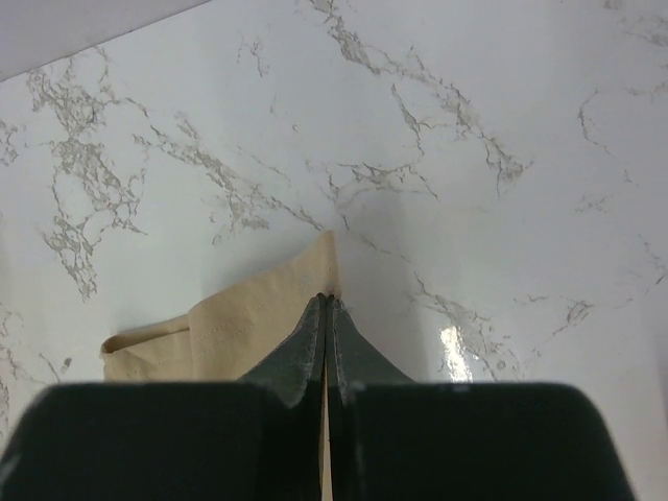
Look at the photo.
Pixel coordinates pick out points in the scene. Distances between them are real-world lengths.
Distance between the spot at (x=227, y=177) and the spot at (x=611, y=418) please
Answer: 0.221 meters
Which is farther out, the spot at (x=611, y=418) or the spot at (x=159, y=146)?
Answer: the spot at (x=159, y=146)
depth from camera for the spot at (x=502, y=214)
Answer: 0.193 meters
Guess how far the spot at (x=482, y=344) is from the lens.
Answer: 0.197 meters
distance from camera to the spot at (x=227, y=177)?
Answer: 0.218 meters
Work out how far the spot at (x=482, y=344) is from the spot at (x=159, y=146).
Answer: 0.200 meters
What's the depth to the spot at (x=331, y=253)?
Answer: 0.208 meters
